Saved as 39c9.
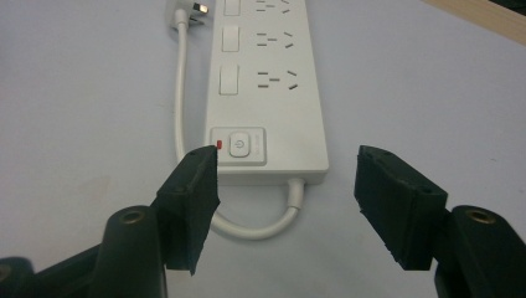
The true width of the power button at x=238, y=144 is 13 millimetres.
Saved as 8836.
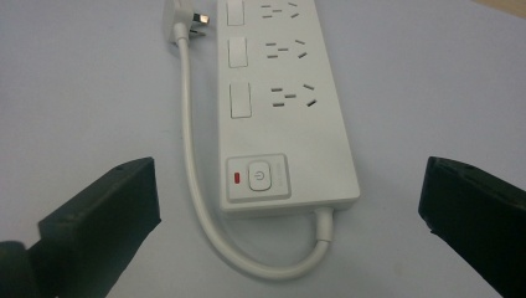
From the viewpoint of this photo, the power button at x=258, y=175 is 164 millimetres away.
